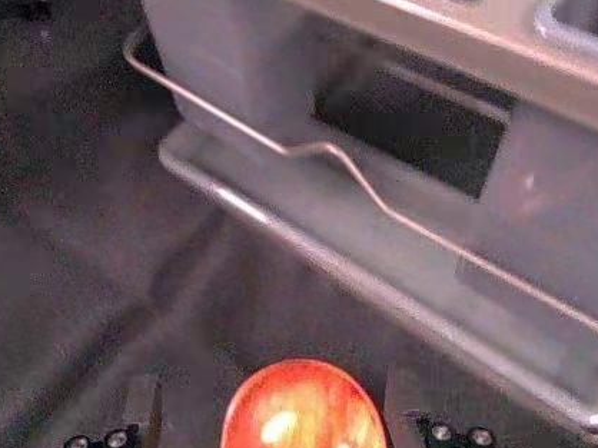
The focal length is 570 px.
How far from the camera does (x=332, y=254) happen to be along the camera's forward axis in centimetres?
26.0

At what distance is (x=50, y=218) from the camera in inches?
11.64

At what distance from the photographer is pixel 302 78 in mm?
245

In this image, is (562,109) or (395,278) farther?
(395,278)

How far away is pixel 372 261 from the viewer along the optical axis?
0.872 ft

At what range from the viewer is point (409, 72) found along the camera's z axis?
1.120ft

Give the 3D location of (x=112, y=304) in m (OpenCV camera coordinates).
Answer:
(-0.092, 0.039, 0.272)

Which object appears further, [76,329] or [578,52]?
[76,329]

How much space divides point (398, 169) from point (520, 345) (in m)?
0.10

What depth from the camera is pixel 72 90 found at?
343 mm

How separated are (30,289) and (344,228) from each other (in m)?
0.16

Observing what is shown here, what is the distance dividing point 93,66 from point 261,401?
0.25 meters

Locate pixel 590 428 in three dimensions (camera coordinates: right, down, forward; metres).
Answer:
(0.105, 0.074, 0.223)

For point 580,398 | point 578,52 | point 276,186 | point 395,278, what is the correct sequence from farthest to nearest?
point 276,186, point 395,278, point 580,398, point 578,52

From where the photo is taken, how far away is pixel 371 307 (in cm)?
26.4

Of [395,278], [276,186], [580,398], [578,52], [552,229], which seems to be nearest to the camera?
[578,52]

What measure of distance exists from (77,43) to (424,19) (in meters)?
0.31

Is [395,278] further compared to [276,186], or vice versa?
[276,186]

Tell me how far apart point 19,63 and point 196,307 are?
0.734 feet

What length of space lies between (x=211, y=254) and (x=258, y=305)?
0.04 m

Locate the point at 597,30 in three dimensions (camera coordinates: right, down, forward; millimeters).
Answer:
(83, -54, 163)

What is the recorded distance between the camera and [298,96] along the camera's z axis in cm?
25.2

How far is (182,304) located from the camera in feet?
0.89
